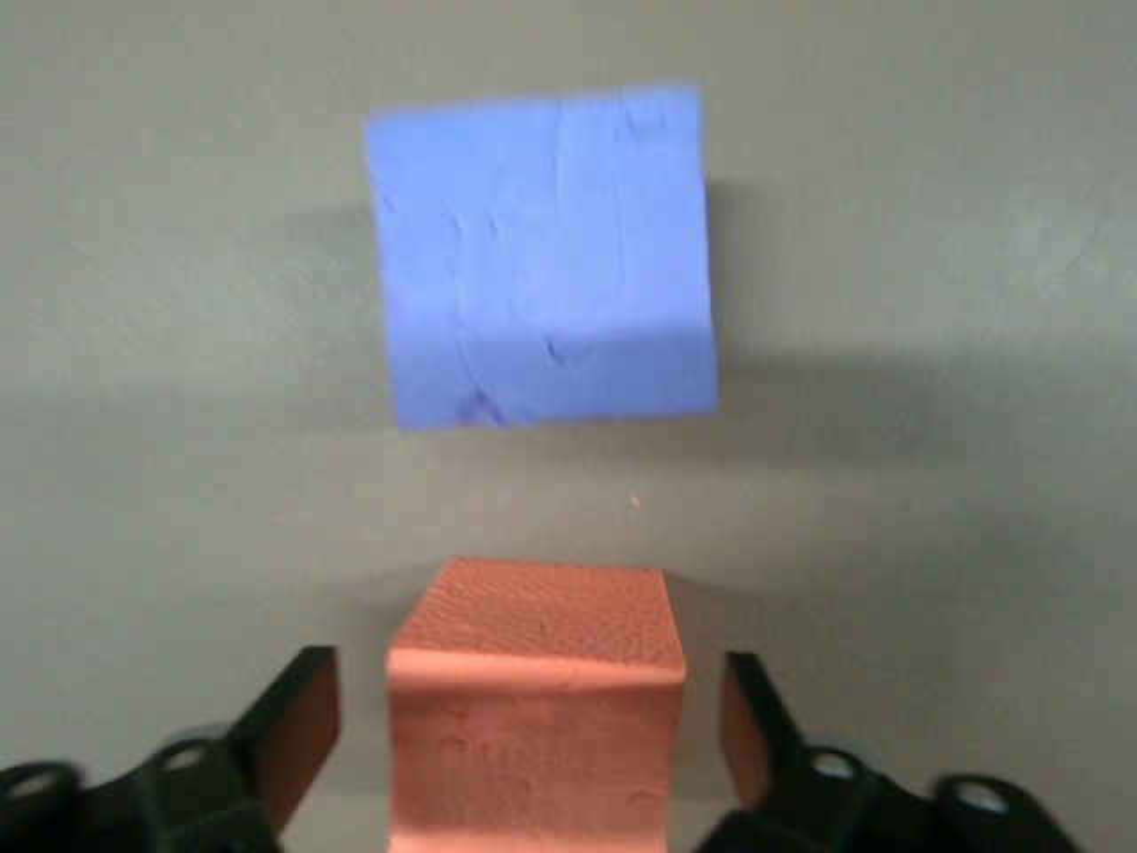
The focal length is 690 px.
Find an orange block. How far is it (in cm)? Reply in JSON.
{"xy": [533, 711], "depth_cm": 13.9}
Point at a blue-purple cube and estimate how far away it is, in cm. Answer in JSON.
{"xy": [542, 258], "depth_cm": 12.8}
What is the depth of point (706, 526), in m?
0.19
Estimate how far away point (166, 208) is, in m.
0.19
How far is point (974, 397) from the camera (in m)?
0.18
